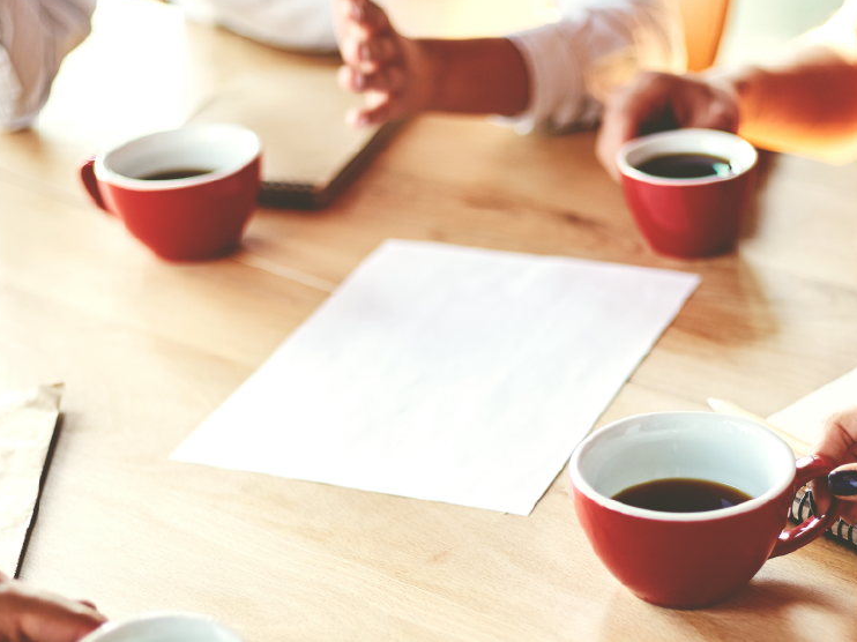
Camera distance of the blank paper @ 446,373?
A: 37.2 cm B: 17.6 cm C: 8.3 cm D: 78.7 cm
D
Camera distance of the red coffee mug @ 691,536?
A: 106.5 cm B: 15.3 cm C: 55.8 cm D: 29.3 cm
C
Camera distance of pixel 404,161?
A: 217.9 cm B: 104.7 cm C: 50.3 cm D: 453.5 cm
B
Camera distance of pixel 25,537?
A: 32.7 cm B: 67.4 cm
B
